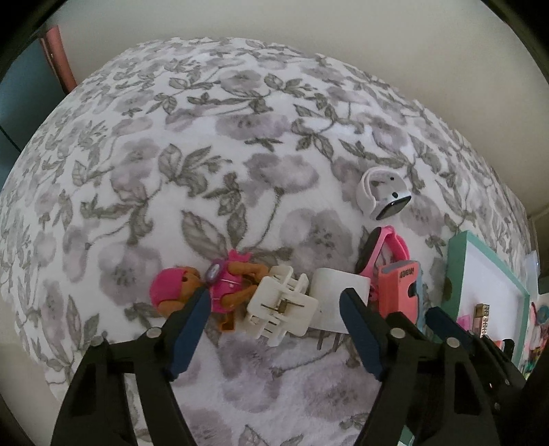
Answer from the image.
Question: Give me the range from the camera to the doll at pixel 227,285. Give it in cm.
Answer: 12.9 cm

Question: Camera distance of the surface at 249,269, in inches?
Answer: 5.3 in

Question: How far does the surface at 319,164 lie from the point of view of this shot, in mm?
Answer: 192 mm

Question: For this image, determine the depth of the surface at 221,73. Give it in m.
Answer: 0.241 m

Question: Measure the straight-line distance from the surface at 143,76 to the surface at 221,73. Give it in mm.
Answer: 161 mm

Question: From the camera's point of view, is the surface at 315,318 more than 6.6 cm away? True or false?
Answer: true

